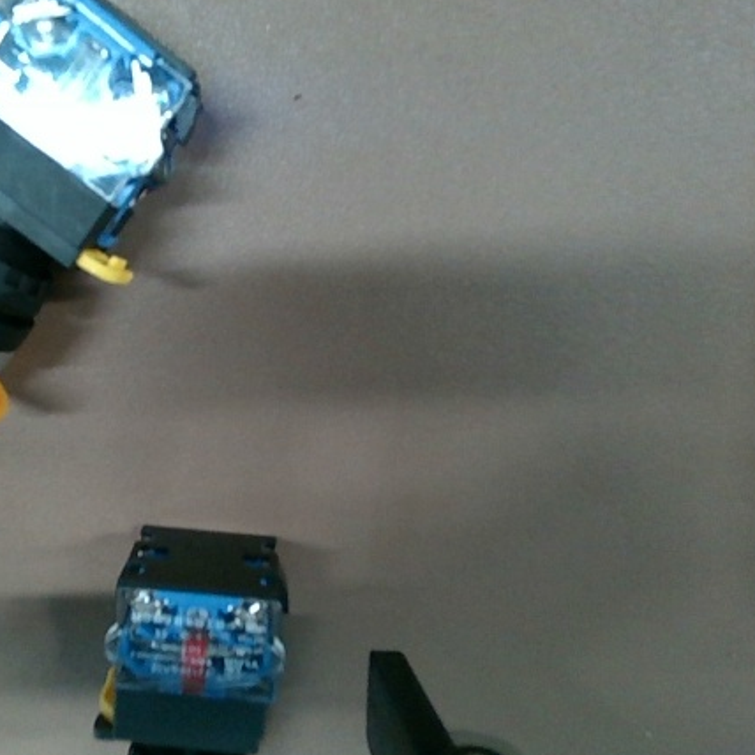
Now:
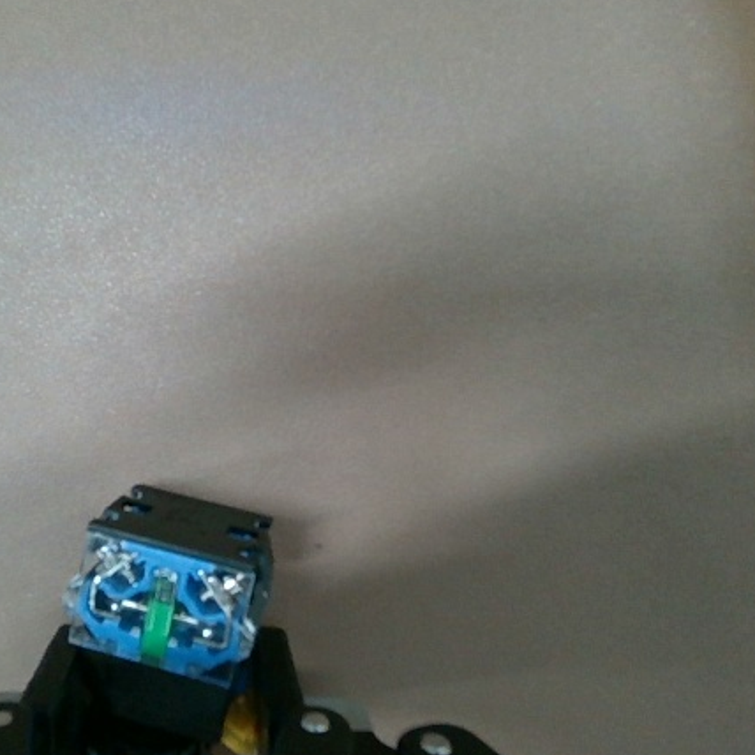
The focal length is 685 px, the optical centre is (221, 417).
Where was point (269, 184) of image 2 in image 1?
out of view
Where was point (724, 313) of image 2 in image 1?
out of view
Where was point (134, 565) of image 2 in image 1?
moved
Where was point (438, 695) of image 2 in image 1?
[375, 309]
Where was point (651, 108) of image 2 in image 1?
out of view
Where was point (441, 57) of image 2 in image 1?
out of view
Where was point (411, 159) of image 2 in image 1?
out of view
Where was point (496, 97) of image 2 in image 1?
out of view
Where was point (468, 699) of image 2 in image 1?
[404, 319]
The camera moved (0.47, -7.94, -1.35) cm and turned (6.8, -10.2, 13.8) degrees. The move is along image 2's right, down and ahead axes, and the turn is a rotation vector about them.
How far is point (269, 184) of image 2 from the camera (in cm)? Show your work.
Same point in image 1: out of view, so can't triangulate
Estimated depth ≈ 13.8 cm
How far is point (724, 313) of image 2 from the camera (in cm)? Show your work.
Same point in image 1: out of view, so can't triangulate
Estimated depth ≈ 12.8 cm
